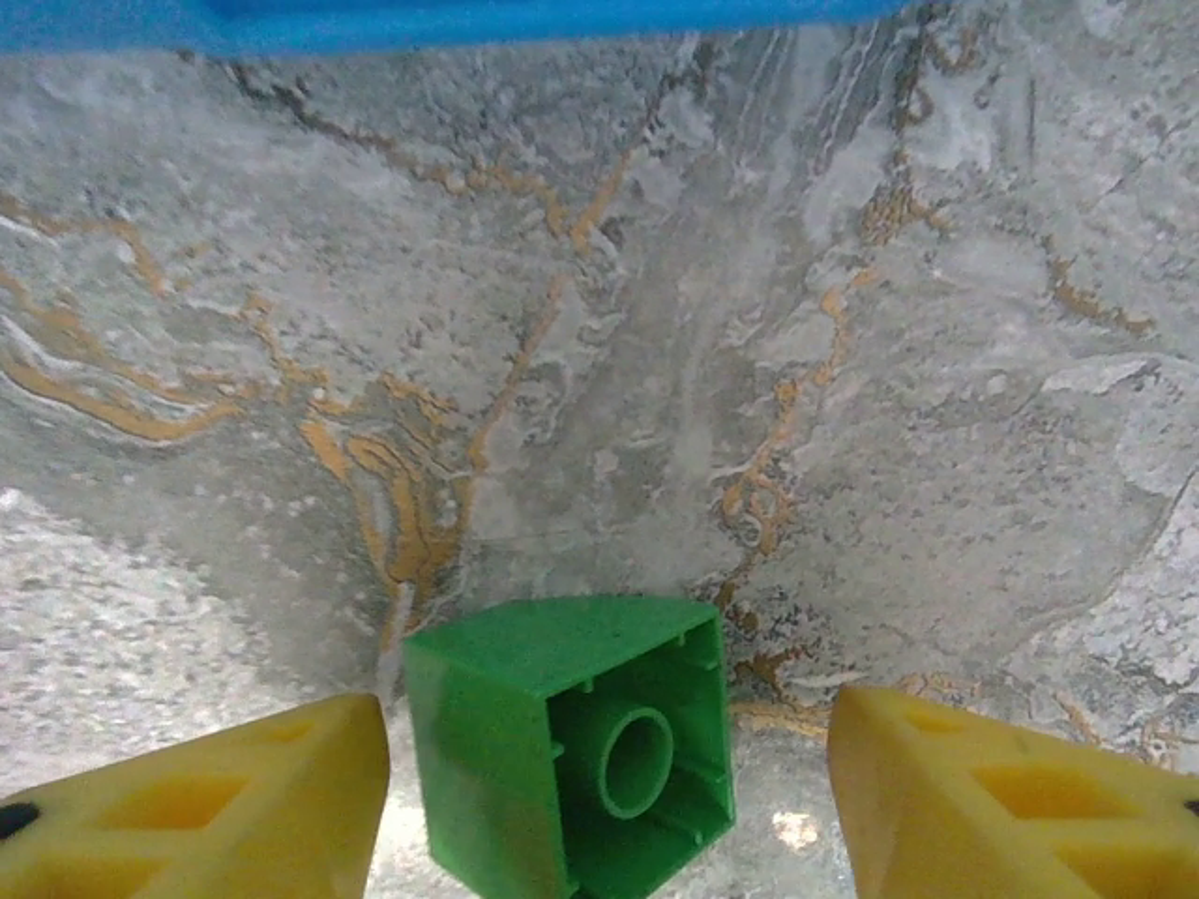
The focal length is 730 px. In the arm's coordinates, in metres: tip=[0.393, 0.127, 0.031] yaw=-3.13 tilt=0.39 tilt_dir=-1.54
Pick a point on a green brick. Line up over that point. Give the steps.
Green brick: pixel (562, 750)
Going straight down, the gripper lands at: (610, 727)
Error right in the picture ≈ -0.005 m
Error up in the picture ≈ 0.003 m
Picture right, in the arm's axes = (cos(yaw), sin(yaw)) = (cos(-3.13), sin(-3.13)) = (-1.000, -0.012)
Picture up, in the arm's axes = (-sin(yaw), cos(yaw)) = (0.012, -1.000)
Move = error right × picture right + error up × picture up = -0.005 × (-1.000, -0.012) + 0.003 × (0.012, -1.000) = (0.005, -0.003) m
Target = tip + move = (0.393, 0.127) + (0.005, -0.003) = (0.398, 0.124) m
Length of the move = √(0.005² + (-0.003)²) = 0.006 m
Lined up before the move (within 0.02 m)? 0.006 < 0.02, so yes
